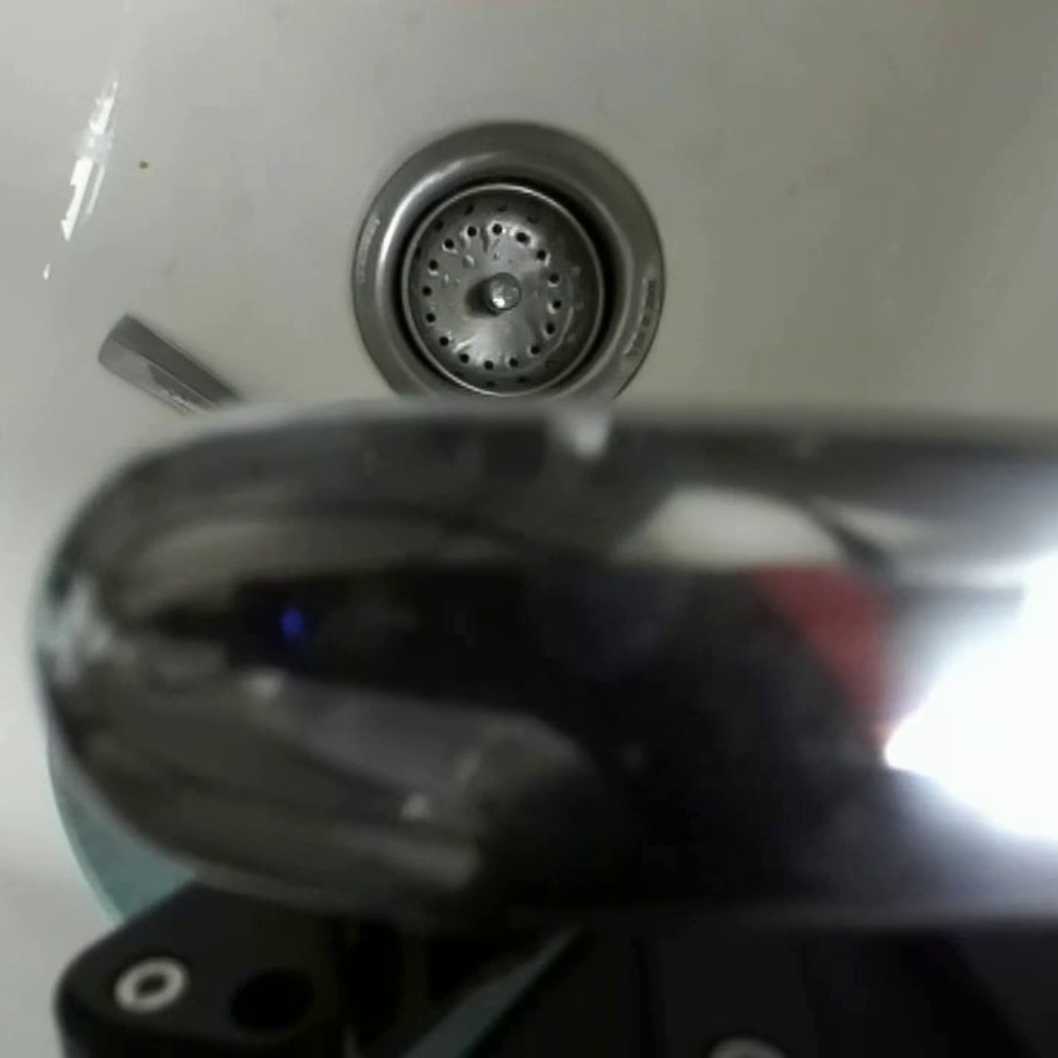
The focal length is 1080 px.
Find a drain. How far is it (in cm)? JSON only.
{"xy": [507, 254], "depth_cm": 40.4}
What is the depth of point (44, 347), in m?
0.392
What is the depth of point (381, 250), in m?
0.400
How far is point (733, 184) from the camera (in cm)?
39.5
